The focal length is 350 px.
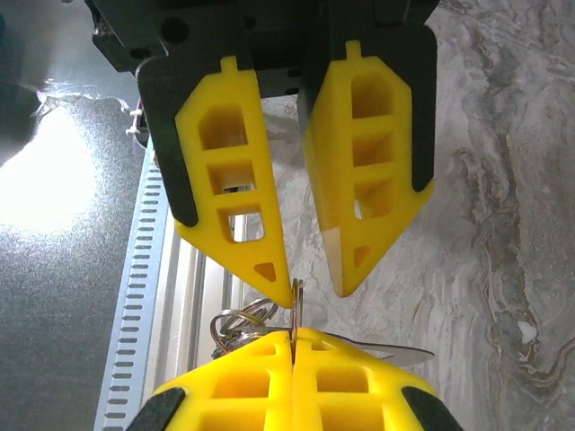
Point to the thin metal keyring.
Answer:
[296,301]

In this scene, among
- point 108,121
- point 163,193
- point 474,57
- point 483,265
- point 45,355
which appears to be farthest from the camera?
point 474,57

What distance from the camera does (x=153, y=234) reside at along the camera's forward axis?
1.290 ft

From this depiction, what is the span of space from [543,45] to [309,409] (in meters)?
0.670

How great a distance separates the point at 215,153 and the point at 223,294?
0.996ft

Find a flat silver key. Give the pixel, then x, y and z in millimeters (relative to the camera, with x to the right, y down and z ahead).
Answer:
(399, 352), at (109, 135, 345)

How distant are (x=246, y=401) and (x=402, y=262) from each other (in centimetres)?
34.9

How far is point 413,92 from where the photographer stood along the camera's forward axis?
0.085 m

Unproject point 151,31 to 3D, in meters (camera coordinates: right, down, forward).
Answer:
(-0.034, -0.046, 0.086)

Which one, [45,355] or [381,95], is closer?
[381,95]

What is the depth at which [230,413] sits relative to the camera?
0.194 feet

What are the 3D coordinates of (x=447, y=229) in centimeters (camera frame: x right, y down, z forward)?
(18.2, 1.5, 39.9)

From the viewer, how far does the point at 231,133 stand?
0.092m

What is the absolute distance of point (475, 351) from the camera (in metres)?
0.345

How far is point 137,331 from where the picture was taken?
35.0 centimetres

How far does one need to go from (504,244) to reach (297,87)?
0.363 metres

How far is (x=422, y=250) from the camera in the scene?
38.9cm

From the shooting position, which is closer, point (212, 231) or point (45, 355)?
point (212, 231)

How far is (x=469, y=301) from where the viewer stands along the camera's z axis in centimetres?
36.6
